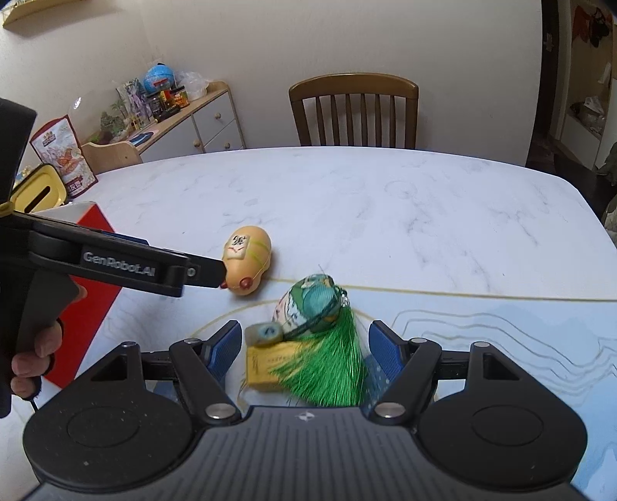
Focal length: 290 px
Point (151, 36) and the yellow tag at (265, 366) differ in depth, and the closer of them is the yellow tag at (265, 366).
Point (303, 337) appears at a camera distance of 8 in.
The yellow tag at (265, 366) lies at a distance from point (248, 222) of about 9 in.
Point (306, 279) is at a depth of 9 in.
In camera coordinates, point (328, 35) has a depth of 32 in.
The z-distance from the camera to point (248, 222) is 15 in.
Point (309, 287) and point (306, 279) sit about 1 in from each other.
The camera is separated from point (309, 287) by 8 in.
